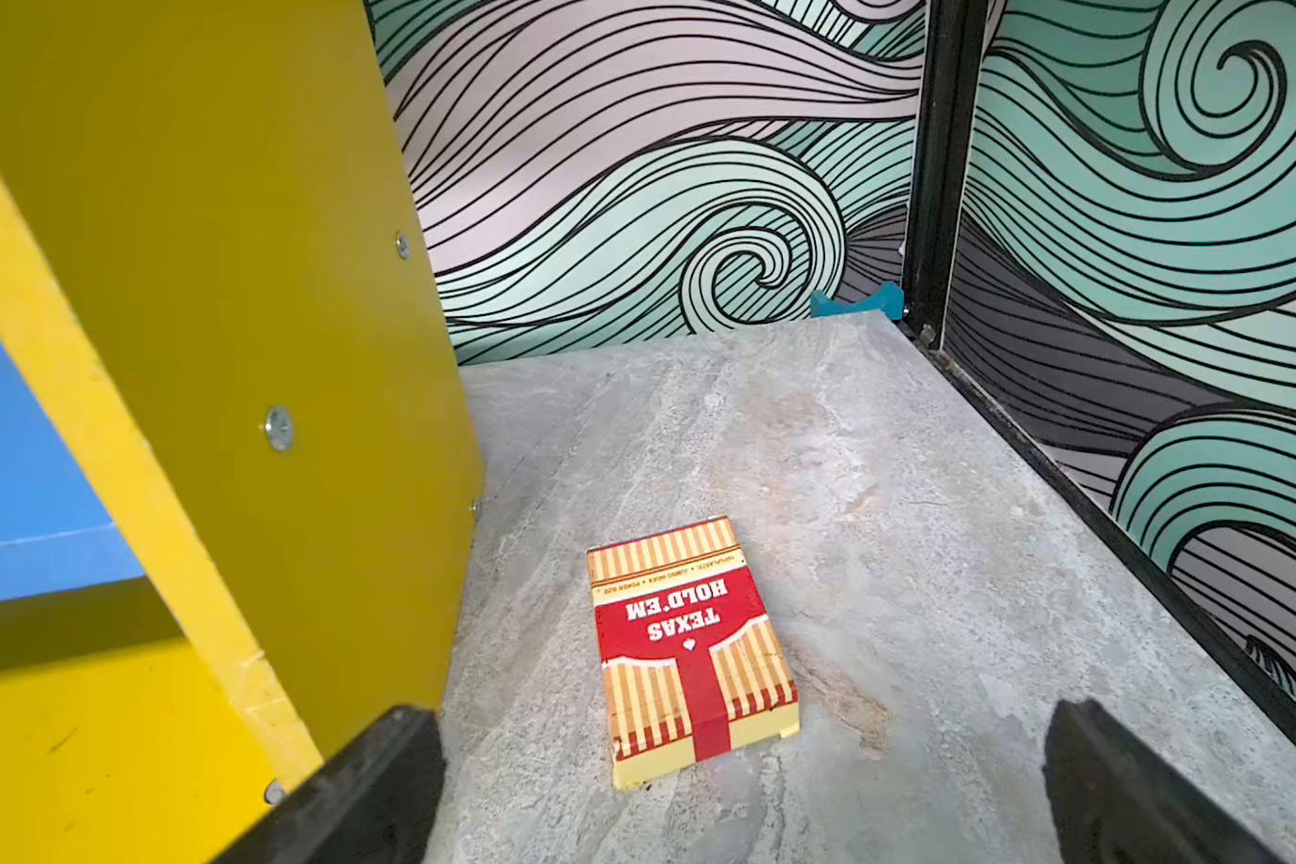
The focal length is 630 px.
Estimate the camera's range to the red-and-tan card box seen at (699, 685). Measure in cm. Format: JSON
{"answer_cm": 22.3}

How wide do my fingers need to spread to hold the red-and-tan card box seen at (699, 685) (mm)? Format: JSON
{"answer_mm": 64}

